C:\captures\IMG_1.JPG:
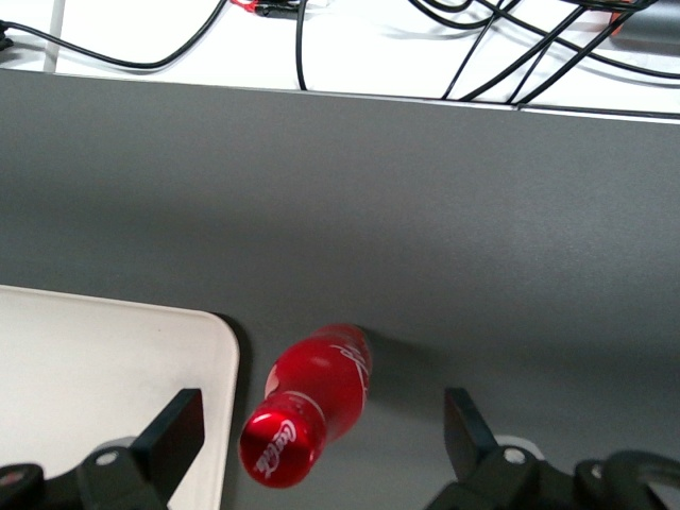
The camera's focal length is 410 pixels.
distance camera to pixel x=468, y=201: 316 mm
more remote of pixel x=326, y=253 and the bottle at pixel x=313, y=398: pixel x=326, y=253
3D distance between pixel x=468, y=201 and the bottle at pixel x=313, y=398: 213 mm
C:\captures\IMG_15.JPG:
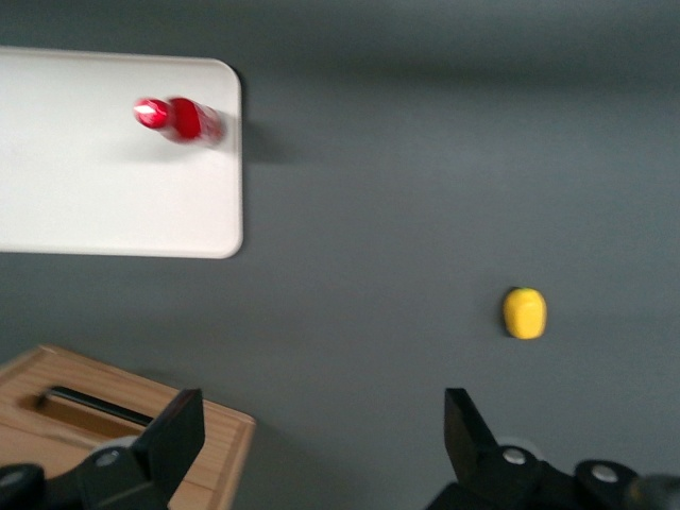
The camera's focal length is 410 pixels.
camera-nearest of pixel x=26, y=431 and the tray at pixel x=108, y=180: pixel x=26, y=431
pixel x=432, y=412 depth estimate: 660 mm
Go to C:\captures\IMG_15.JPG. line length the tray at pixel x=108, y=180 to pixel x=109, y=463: 564 mm
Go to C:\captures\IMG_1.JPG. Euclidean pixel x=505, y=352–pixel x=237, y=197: 240 mm
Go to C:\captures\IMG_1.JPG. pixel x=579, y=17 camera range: 321 mm
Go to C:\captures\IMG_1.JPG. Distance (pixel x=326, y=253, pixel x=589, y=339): 207 mm
